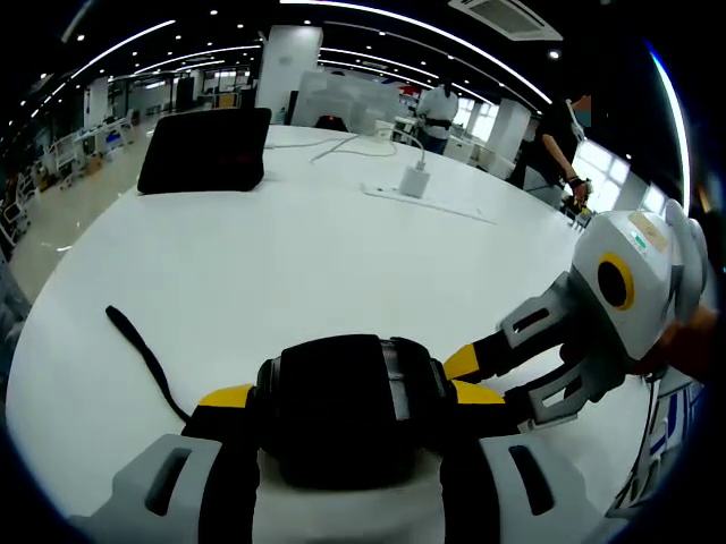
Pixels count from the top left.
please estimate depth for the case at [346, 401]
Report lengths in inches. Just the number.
3
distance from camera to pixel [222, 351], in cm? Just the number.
16
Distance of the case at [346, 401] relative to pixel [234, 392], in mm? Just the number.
51
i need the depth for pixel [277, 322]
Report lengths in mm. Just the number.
186
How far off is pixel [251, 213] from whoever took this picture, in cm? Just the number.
29
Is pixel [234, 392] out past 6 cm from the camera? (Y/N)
Y
